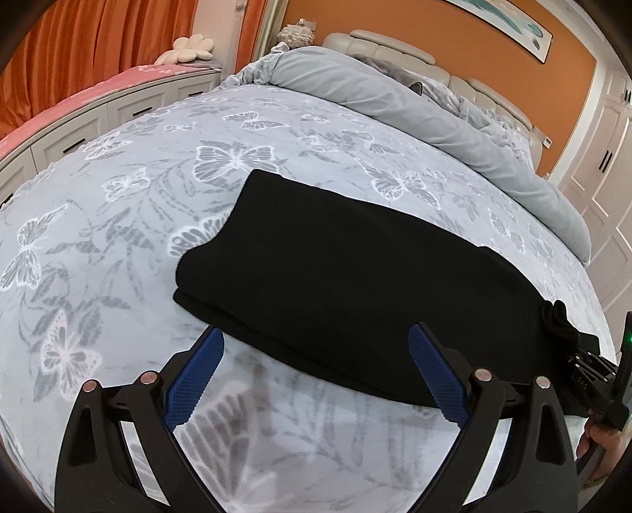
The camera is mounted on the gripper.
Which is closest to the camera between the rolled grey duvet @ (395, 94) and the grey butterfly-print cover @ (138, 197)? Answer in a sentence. From the camera's viewpoint, the closer of the rolled grey duvet @ (395, 94) and the grey butterfly-print cover @ (138, 197) is the grey butterfly-print cover.
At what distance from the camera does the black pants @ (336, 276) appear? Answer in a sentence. Looking through the camera, the black pants @ (336, 276) is about 193 mm away.
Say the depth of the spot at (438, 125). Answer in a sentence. The depth of the spot at (438, 125) is 687 mm.
